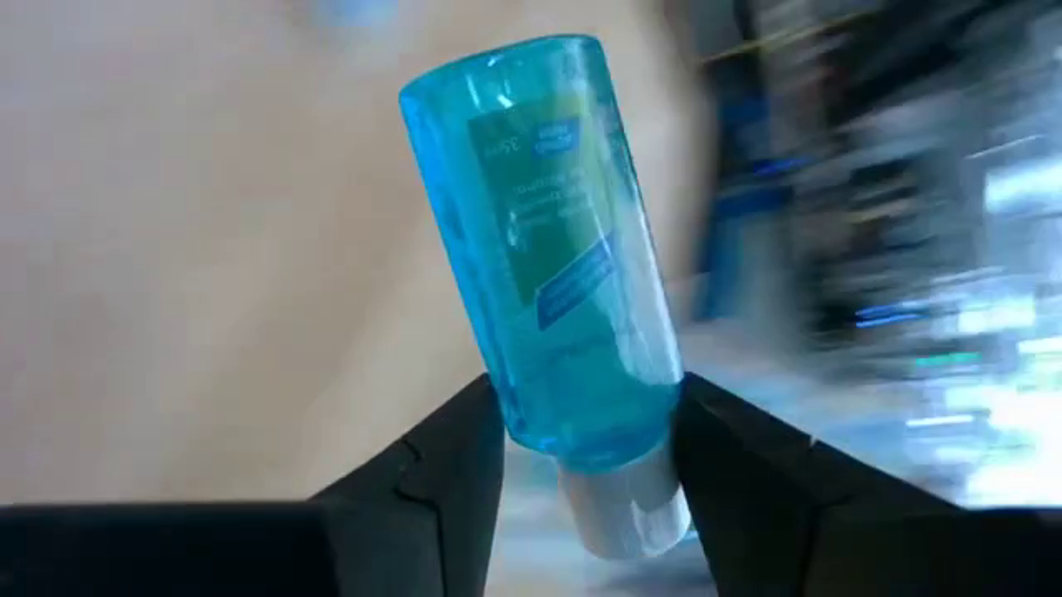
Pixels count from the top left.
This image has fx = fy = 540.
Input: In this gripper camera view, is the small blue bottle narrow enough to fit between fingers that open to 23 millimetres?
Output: no
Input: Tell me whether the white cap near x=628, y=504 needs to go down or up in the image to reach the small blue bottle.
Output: up
